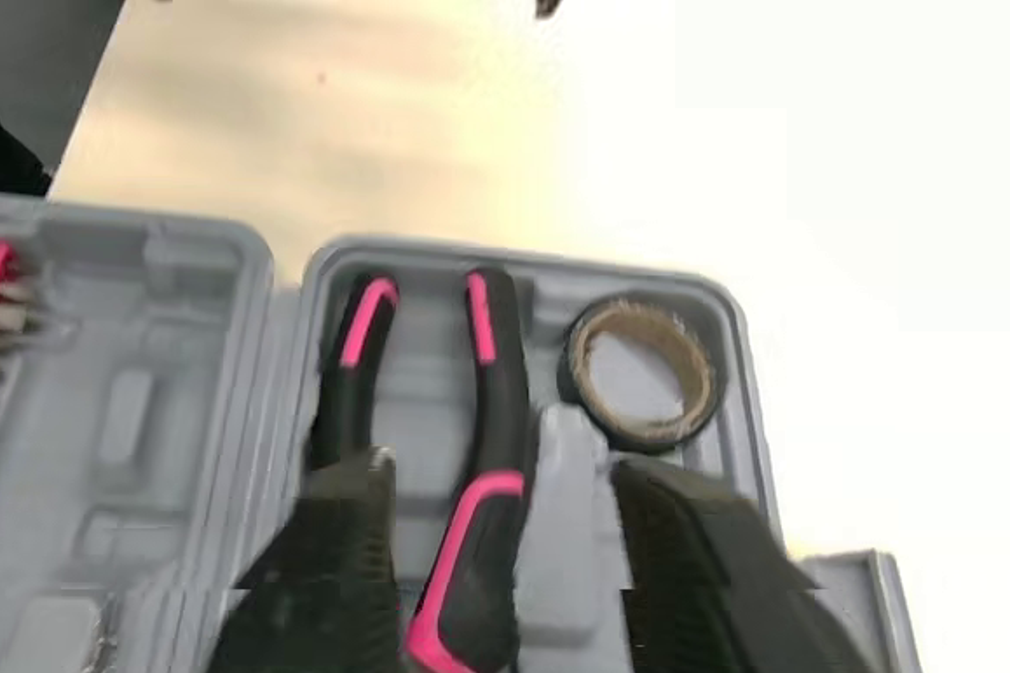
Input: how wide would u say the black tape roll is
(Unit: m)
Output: 0.043 m.
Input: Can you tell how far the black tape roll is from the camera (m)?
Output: 0.187 m.
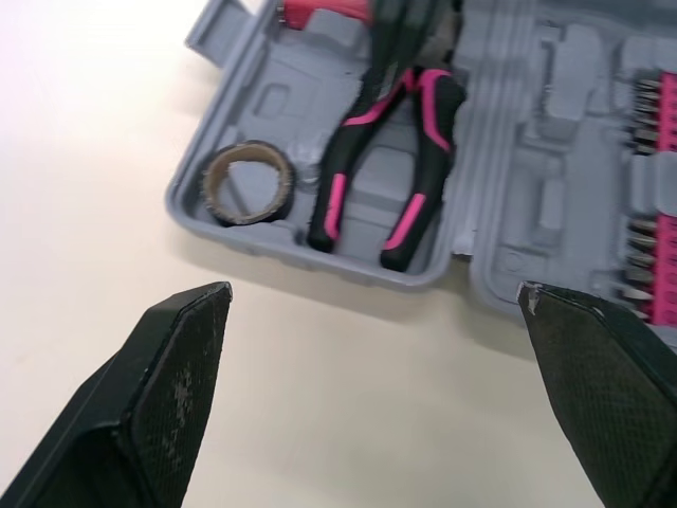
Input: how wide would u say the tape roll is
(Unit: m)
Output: 0.040 m.
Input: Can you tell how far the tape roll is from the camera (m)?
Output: 0.185 m.
